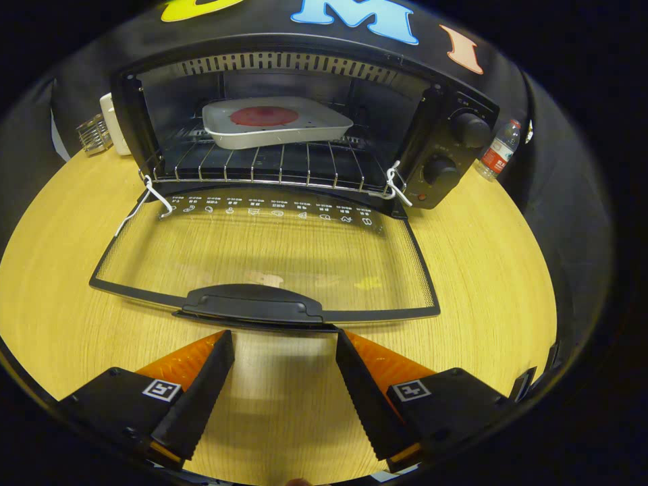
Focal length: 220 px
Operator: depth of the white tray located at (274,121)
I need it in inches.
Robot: Approximately 8.0 inches
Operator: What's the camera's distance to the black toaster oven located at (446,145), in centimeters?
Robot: Approximately 15.7 centimeters
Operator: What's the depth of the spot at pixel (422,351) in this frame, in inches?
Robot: Approximately 5.8 inches
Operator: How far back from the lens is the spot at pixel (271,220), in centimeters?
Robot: Approximately 21.5 centimeters
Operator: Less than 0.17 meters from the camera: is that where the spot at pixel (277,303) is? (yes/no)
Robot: Yes
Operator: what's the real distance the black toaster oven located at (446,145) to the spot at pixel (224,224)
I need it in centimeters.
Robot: Approximately 23.6 centimeters
